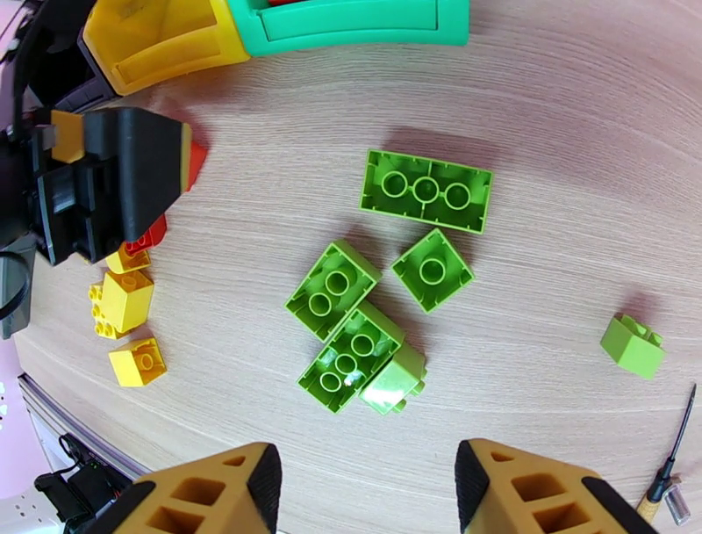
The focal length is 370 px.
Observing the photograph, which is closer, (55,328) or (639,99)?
(639,99)

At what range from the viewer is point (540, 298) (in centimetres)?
19.2

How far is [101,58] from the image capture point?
0.17 metres

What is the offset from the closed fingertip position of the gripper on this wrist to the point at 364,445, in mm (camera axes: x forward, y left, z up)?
(149, 1, -69)

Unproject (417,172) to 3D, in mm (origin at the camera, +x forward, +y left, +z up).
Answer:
(182, -28, 53)

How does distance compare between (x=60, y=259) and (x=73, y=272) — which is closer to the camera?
(x=60, y=259)

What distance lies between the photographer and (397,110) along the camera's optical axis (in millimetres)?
191

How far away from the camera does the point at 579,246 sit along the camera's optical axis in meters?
0.18

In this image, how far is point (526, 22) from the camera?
0.16 metres

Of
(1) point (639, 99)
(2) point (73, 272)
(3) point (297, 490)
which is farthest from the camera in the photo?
(2) point (73, 272)

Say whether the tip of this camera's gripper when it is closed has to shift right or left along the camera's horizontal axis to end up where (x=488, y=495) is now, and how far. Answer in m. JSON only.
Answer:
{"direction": "right", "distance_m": 0.024}

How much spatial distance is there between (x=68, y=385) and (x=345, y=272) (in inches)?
17.15

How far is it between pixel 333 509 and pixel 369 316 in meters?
0.19

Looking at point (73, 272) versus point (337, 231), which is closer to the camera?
point (337, 231)

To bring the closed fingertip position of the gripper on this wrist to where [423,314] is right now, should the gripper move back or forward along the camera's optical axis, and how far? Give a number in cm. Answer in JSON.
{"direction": "forward", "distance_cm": 12.1}

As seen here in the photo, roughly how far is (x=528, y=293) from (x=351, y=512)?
22.0cm

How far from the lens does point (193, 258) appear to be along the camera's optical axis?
0.799 ft

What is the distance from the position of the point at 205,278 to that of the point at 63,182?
0.14 meters

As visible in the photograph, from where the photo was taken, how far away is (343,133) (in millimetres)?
201

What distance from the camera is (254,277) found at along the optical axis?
233mm

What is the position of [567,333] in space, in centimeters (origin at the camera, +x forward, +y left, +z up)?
(19.1, -12.1, -3.3)

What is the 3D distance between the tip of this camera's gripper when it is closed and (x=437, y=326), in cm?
12.9

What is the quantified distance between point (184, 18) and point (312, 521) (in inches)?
17.12

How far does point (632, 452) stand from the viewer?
7.52 inches

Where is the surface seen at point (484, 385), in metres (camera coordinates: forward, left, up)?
(0.210, -0.075, -0.066)

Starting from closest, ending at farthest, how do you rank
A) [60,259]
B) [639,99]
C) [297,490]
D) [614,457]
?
[60,259]
[639,99]
[614,457]
[297,490]

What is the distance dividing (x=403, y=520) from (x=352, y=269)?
209mm
